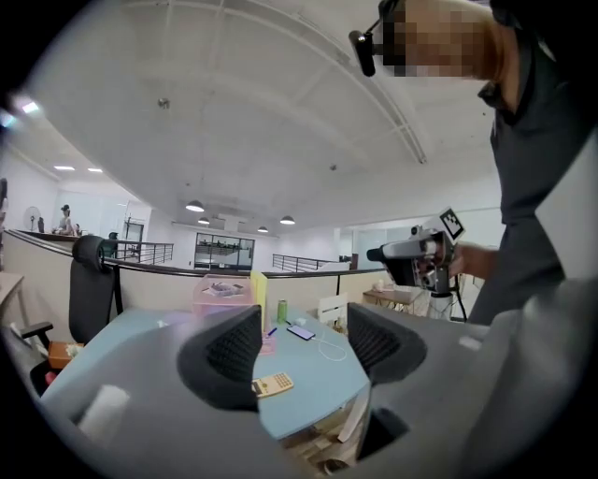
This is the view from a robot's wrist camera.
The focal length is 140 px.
**The spot at [395, 248] or the spot at [279, 182]: which one is farther away from the camera? Answer in JSON.**
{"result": "spot at [279, 182]"}

**Less than 1 m from the camera: is that where the spot at [270, 108] is? Answer in JSON.**
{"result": false}

**Depth reading at the spot at [352, 290] (meters)? Answer in JSON.**
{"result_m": 1.58}

